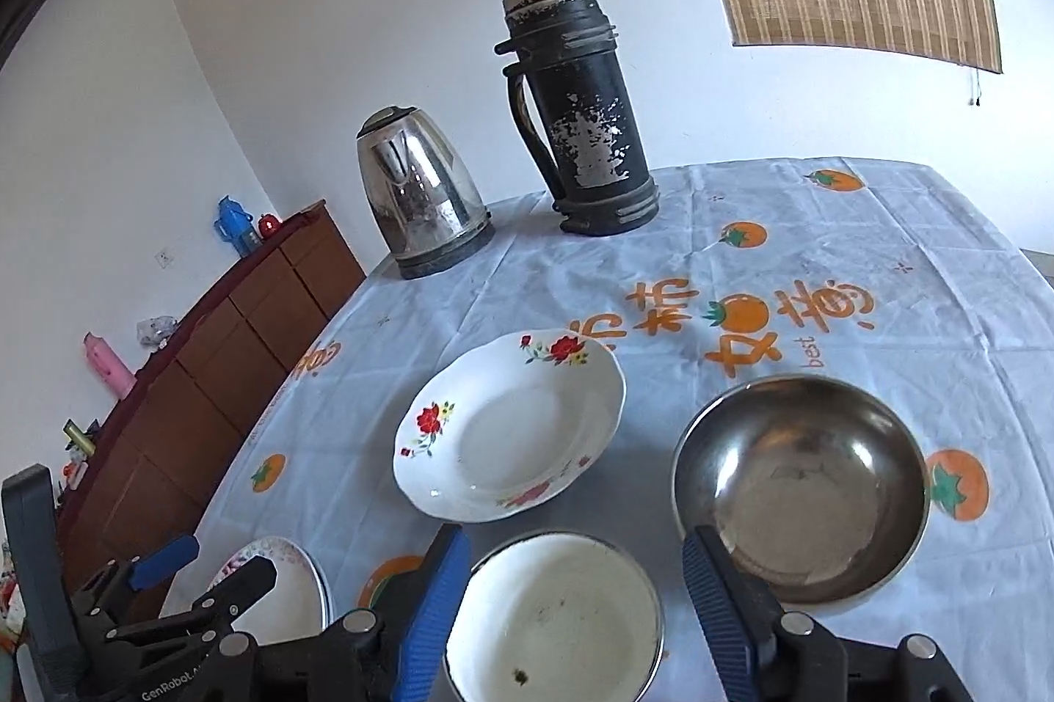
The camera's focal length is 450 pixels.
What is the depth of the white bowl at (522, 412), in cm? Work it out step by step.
Physical span ~ 17.8 cm
Edge pixels: (395, 476), (622, 374)
Apparent span = sqrt((622 - 395)**2 + (476 - 374)**2) = 249 px
Depth = focal length * physical span / apparent span = 450 * 17.8 / 249 = 32.2 cm
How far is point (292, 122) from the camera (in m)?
1.65
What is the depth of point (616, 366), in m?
0.31
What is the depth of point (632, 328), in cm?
38.6
